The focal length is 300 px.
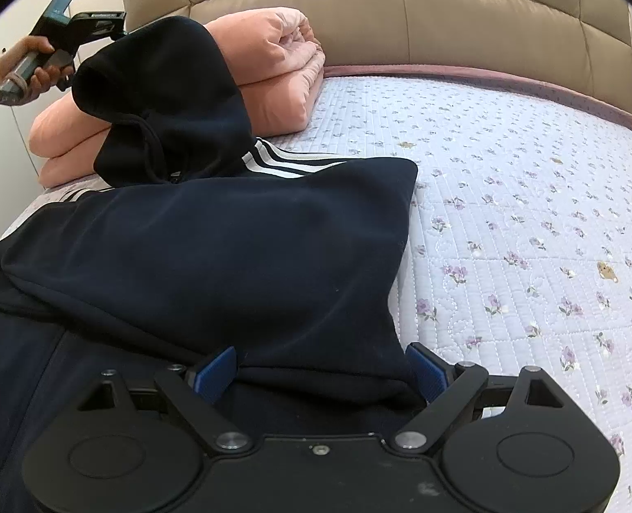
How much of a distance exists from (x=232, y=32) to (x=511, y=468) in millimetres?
489

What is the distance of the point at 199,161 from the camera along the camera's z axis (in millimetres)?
323

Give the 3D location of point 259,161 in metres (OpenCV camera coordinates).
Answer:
(-0.064, -0.107, 0.328)

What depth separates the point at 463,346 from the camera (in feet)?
0.55

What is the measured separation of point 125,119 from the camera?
299 mm

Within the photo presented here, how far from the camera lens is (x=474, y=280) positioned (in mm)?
204

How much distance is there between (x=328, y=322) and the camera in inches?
5.25

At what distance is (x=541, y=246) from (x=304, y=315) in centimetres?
22.6

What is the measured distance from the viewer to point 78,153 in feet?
1.40

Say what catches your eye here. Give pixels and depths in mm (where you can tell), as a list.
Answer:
- floral quilted bed cover (524,221): 245 mm
- hood (164,98): 307 mm
- folded pink blanket (274,78): 386 mm
- dark navy hoodie (221,254)

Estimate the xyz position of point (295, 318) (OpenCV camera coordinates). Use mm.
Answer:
(-9, 28, 137)

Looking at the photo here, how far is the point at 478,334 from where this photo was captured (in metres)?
0.17

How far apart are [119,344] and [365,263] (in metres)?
0.14

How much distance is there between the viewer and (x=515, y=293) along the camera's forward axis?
0.19 m

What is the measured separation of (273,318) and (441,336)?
0.351ft

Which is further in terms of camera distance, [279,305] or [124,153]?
[124,153]

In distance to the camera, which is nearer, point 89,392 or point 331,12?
point 89,392

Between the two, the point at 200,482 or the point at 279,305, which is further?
the point at 279,305
